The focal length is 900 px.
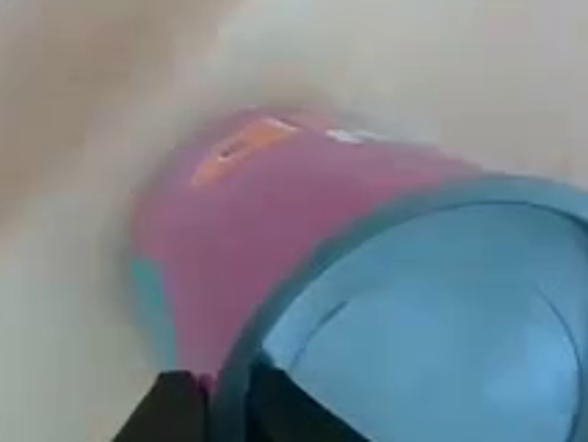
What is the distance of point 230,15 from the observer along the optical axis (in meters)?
0.179

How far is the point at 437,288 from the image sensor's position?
0.130m

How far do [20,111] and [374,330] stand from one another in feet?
0.281

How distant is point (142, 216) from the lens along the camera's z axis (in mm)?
180

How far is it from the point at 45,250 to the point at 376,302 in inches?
3.10

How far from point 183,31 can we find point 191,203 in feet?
0.114

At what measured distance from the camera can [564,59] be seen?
20.1cm

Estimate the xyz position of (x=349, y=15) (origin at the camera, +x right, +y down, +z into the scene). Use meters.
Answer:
(0.010, -0.041, 0.186)

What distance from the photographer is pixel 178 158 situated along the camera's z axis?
181mm

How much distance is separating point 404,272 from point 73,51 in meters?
0.083

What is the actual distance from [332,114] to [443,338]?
70 mm

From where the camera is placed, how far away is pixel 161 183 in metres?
0.180

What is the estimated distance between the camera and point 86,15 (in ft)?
0.562

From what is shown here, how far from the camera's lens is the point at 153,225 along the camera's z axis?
0.178 meters

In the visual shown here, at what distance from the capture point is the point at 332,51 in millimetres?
186

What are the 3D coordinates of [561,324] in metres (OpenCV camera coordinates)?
(0.038, 0.015, 0.137)

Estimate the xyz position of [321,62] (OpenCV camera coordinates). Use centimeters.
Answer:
(0.5, -3.2, 18.6)
